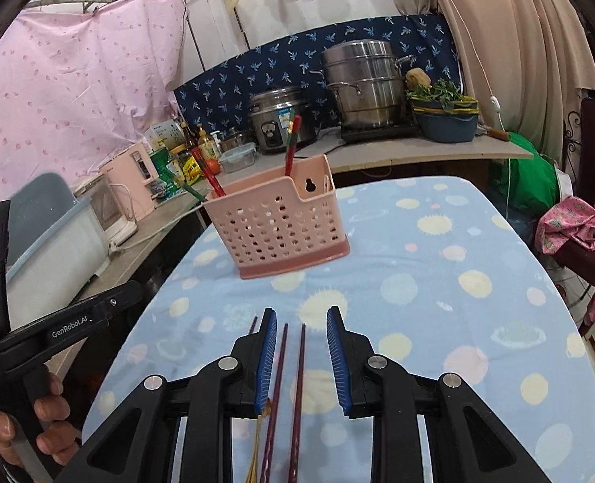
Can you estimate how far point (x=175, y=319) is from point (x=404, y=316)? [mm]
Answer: 346
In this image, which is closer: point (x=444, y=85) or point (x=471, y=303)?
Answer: point (x=471, y=303)
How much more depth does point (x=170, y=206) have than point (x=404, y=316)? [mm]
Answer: 457
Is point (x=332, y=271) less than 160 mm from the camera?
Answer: no
